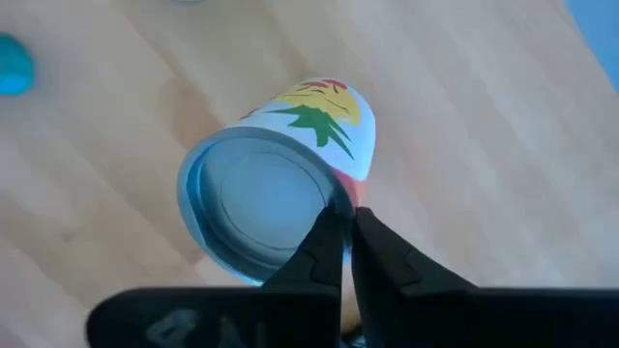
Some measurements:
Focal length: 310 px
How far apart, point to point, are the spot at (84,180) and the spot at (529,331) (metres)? 0.420m.
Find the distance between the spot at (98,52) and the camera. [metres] 0.322m.
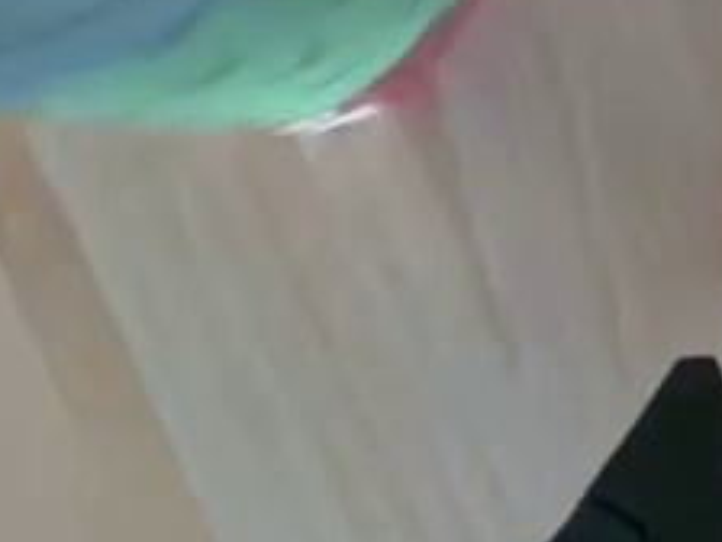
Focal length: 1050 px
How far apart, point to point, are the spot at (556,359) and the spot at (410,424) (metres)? 0.023m.
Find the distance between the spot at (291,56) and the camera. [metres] 0.094m.
